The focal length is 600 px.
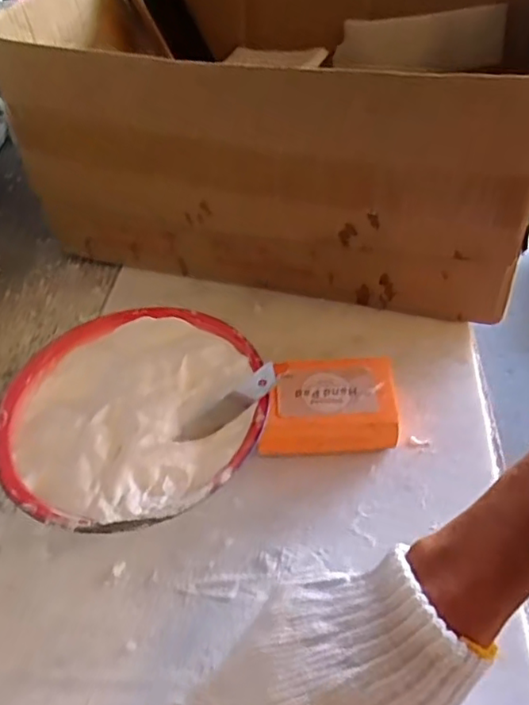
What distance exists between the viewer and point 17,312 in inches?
21.46

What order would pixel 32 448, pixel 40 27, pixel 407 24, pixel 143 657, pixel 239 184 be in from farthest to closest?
pixel 407 24 > pixel 40 27 > pixel 239 184 > pixel 32 448 > pixel 143 657

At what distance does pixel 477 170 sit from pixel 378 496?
0.718 feet

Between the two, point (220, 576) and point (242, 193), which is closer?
point (220, 576)

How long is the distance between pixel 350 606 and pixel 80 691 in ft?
0.508

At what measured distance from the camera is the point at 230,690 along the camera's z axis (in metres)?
0.271

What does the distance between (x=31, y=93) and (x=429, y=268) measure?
0.323 meters

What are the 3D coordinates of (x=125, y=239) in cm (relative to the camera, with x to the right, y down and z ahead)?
(-12.3, -10.2, 53.5)

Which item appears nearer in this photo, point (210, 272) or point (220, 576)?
point (220, 576)

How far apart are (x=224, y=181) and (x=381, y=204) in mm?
116

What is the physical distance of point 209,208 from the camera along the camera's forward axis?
462 mm

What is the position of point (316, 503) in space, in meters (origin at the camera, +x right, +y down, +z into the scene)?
(0.033, 0.095, 0.392)

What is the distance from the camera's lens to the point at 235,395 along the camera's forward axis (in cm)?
39.2

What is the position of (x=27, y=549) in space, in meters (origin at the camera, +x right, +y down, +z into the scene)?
(-0.143, 0.118, 0.384)

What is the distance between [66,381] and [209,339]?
10.1 cm

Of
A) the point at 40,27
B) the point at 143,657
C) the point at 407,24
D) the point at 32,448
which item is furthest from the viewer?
the point at 407,24

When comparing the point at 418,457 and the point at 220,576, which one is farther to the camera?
the point at 418,457

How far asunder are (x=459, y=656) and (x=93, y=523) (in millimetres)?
193

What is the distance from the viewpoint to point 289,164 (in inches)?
15.99

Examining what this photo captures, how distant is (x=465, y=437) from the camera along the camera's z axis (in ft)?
1.375

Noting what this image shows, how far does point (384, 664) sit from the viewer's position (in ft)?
0.838

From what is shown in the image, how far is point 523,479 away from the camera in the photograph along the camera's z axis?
287 millimetres

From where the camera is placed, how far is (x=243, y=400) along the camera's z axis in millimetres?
392
